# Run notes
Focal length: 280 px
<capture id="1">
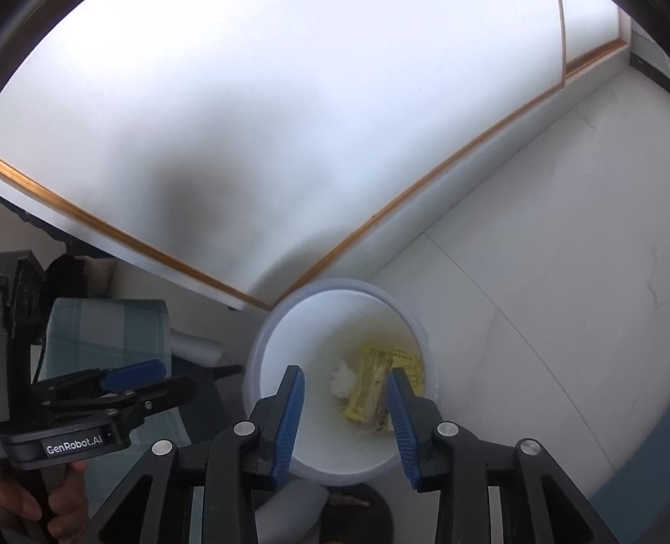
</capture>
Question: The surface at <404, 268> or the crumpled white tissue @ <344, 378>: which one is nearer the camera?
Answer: The crumpled white tissue @ <344, 378>

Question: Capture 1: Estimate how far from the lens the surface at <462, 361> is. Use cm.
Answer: 36.6 centimetres

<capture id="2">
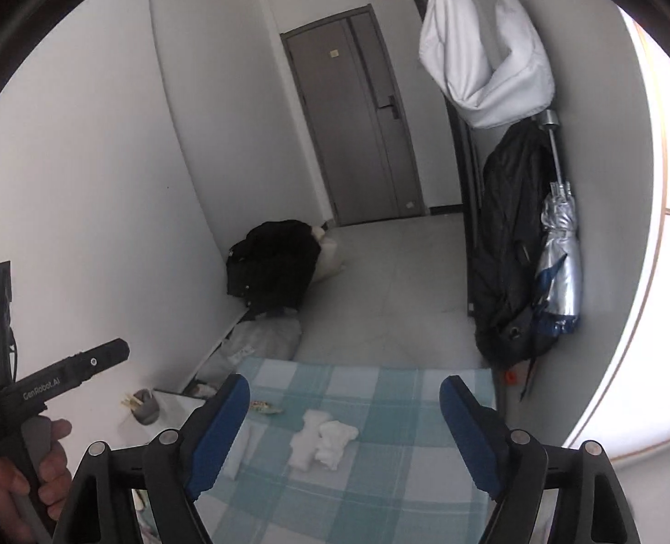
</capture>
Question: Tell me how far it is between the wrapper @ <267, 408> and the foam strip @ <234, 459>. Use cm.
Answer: 10.2 centimetres

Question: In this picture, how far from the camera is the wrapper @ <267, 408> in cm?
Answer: 39.6 centimetres

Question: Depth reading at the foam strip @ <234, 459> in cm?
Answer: 31.7 centimetres

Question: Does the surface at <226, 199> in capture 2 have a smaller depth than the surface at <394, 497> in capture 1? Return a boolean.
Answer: False

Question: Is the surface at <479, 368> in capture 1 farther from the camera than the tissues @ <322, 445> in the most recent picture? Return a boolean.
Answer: True

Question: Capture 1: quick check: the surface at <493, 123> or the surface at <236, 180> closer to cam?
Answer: The surface at <236, 180>

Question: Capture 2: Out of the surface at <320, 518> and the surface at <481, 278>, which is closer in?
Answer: The surface at <320, 518>

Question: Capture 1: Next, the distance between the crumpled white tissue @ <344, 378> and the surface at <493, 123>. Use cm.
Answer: 46.5 centimetres

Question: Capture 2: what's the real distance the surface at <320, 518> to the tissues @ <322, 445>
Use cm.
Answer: 9.4 centimetres

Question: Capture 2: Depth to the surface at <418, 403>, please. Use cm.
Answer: 33.9 centimetres

